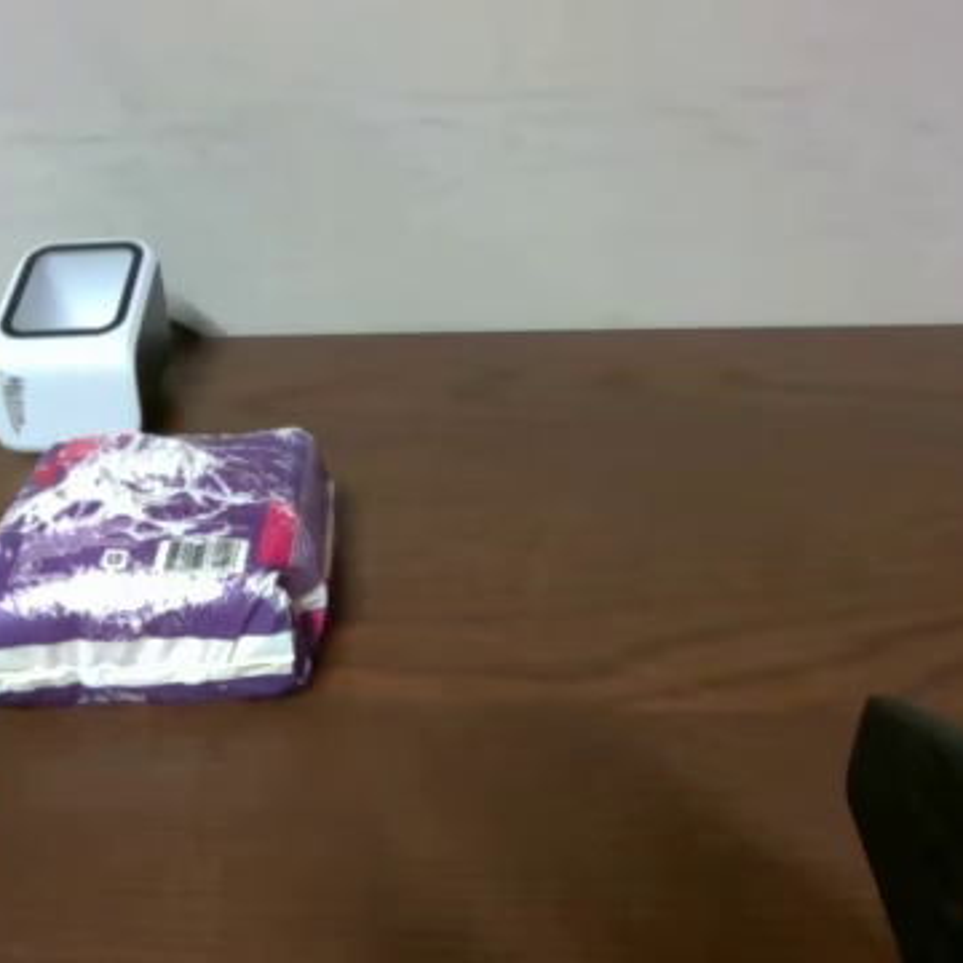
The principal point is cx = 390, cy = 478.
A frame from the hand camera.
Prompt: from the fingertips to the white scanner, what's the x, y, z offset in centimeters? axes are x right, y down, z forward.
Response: (-17.3, -11.1, 37.9)

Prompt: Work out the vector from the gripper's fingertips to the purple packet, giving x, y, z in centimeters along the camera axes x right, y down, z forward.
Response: (-8.6, -0.3, 21.1)

